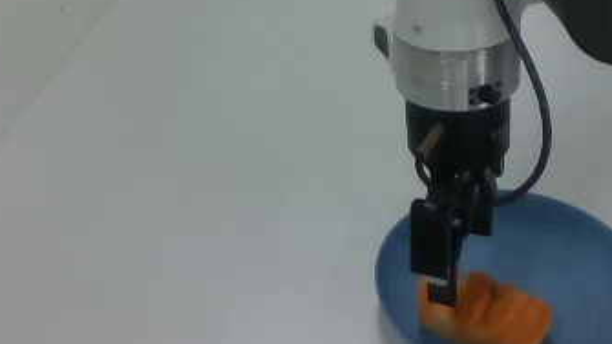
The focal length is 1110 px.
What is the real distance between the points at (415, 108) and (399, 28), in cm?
6.6
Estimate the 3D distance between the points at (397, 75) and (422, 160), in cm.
6.6
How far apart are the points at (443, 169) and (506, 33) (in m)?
0.11
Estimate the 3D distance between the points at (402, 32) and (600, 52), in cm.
13.7
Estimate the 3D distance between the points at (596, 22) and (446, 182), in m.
0.19
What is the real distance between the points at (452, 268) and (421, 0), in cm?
21.0
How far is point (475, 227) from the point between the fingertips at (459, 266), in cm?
4.4
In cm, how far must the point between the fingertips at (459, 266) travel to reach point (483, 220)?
4.6
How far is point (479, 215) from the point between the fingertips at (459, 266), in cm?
4.8
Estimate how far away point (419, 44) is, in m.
0.75
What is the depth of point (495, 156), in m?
0.79
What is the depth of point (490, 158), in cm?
79.0
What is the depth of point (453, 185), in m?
0.80
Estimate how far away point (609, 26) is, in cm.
65.2
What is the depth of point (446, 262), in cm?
79.9
